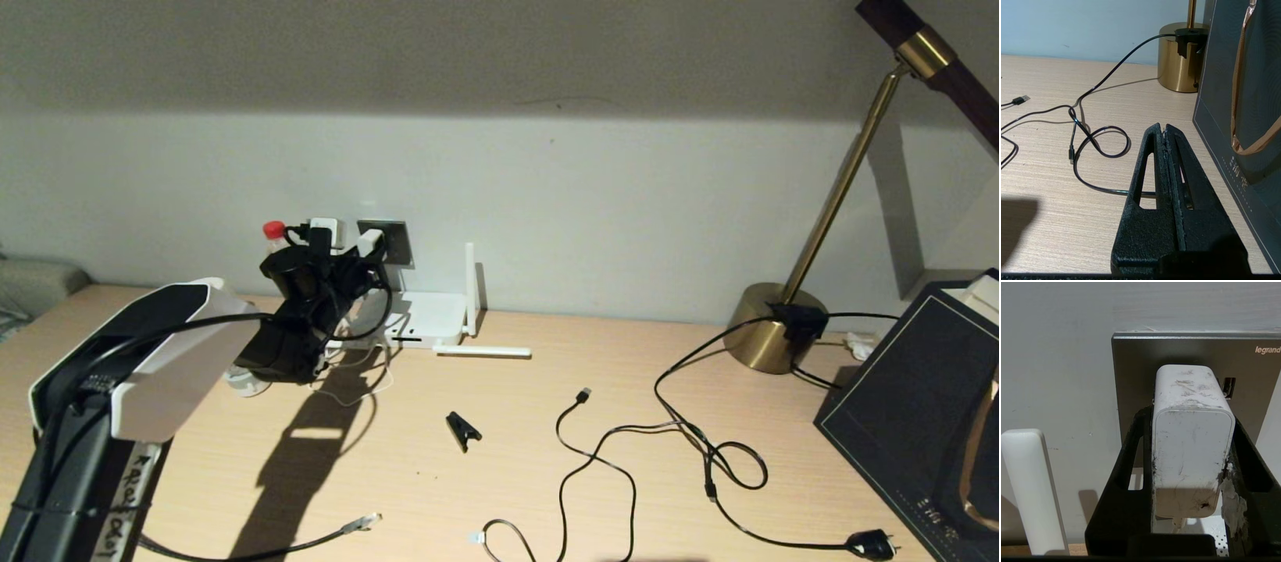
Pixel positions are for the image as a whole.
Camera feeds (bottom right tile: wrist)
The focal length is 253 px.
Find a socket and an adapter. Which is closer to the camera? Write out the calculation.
Socket: pixel (1200, 352), depth ≈ 12.1 cm
Adapter: pixel (1190, 437), depth ≈ 9.3 cm
Comparison: 9.3 < 12.1
Answer: adapter
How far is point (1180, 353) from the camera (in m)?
0.121
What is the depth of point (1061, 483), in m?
0.189
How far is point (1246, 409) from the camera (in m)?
0.144
